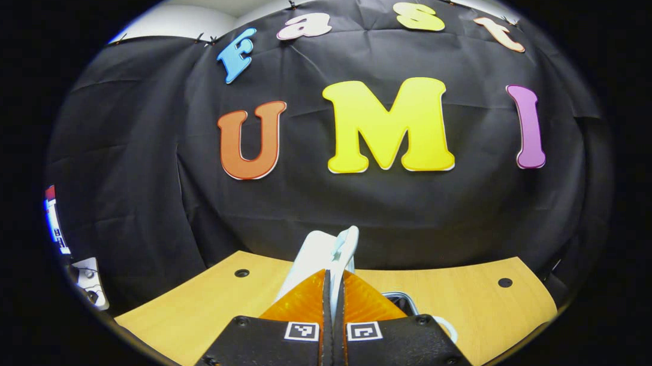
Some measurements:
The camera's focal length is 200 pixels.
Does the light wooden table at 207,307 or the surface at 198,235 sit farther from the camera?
Probably the surface at 198,235.
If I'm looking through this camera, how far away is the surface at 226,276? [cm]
Maybe 49.6cm.
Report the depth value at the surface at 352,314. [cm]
I'd estimate 7.3cm.
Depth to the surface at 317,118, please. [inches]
The surface at 317,118 sits about 20.1in away.
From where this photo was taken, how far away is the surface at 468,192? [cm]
Its depth is about 39.4cm.
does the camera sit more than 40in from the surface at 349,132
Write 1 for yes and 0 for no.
0
